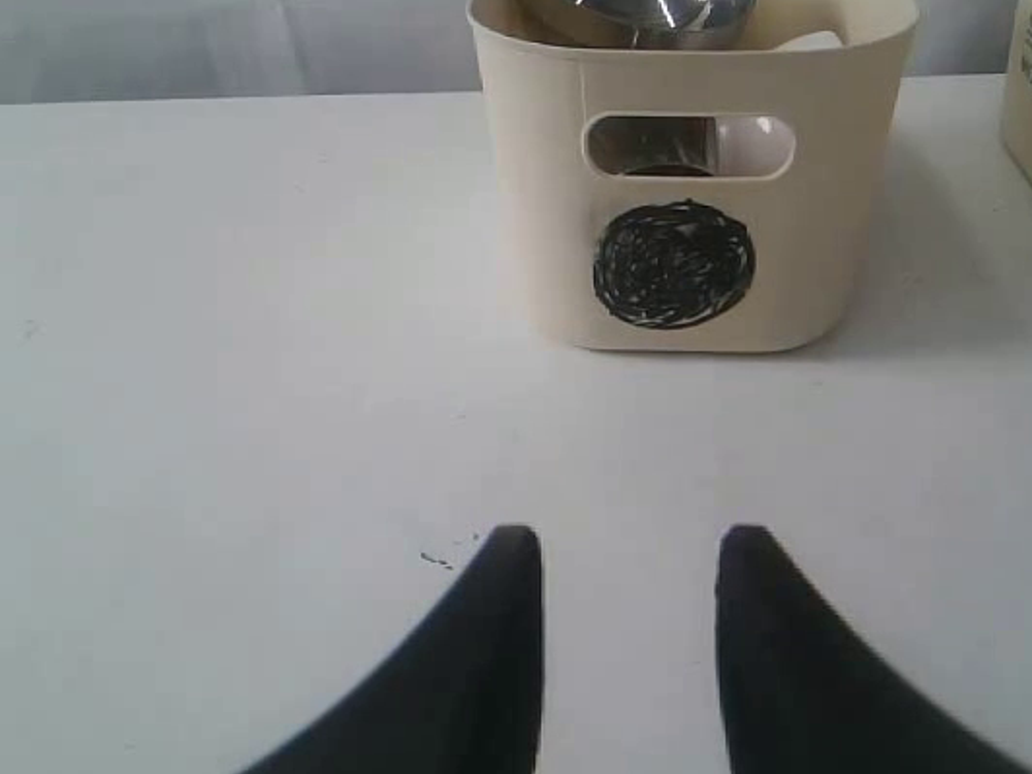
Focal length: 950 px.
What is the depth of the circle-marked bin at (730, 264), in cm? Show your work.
Physical span ~ 14.8 cm
Opposite edges: (493, 134), (887, 134)
Span in pixels = 887 - 493 = 394 px
Distance = focal length * physical span / span in pixels = 950 * 14.8 / 394 = 35.7 cm
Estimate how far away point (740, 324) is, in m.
0.402
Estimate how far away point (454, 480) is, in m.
0.362
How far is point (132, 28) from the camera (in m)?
0.702
